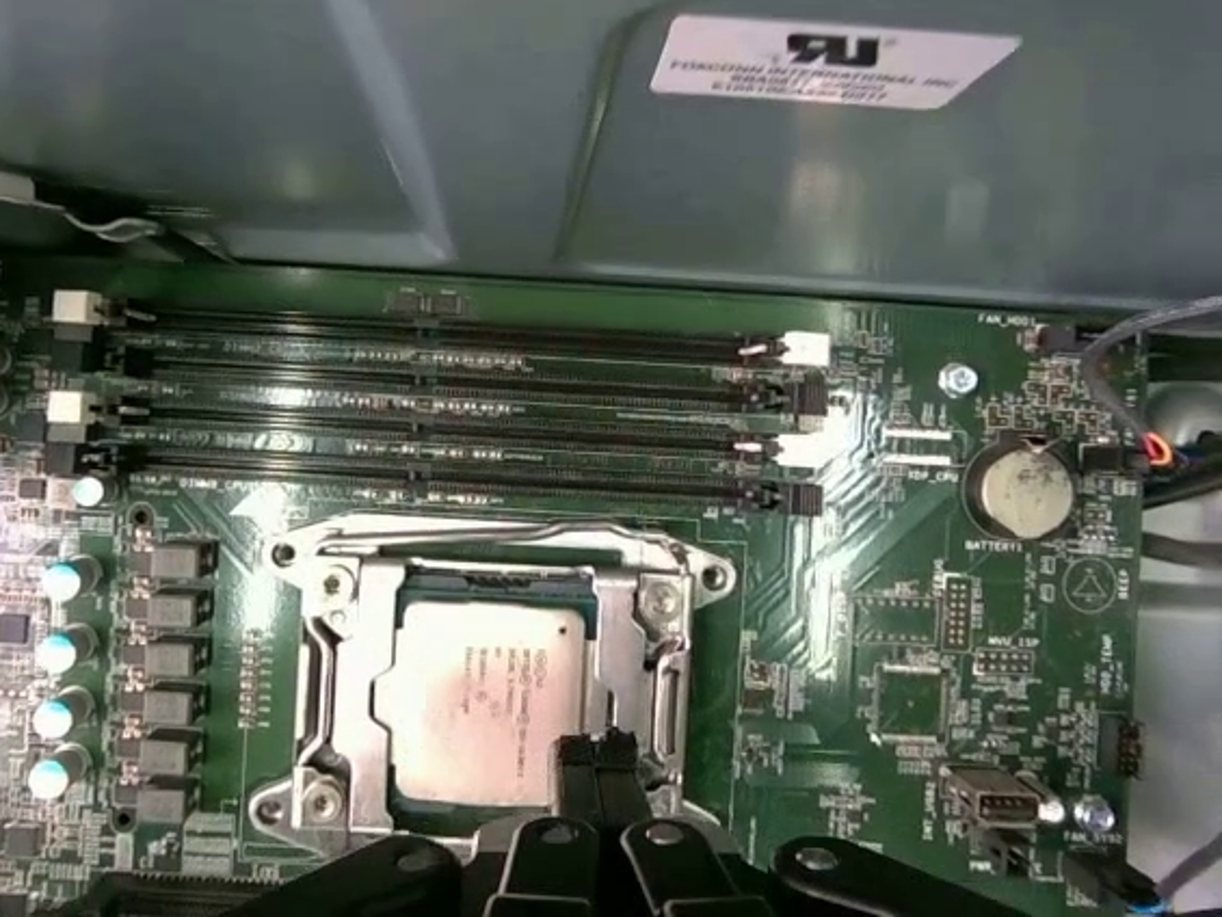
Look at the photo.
**Question:** Is the coin battery's width under 5 cm?
1) Yes 2) No
**Answer:** 1

**Question:** Estimate depth: the coin battery.
1) 9.6 cm 2) 2.6 cm 3) 18.4 cm 4) 5.0 cm
**Answer:** 3

**Question:** What's the distance to the cpu cover from the camera position?
1) 10.5 cm 2) 5.9 cm 3) 18.5 cm
**Answer:** 3

